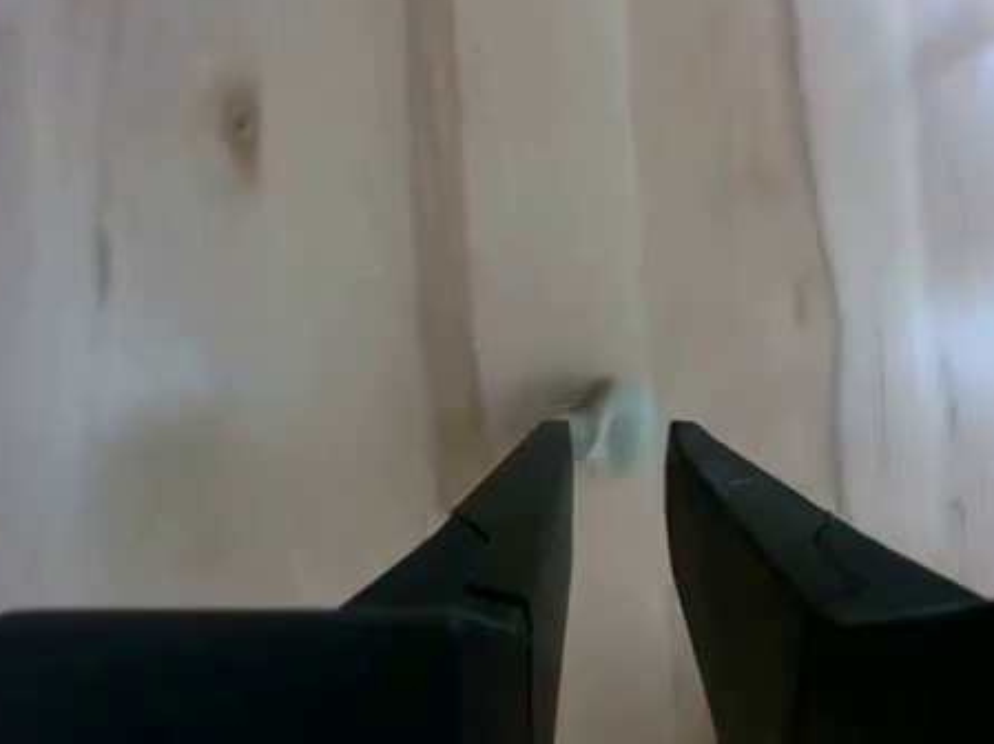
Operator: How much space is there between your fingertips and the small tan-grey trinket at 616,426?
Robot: 4.9 cm
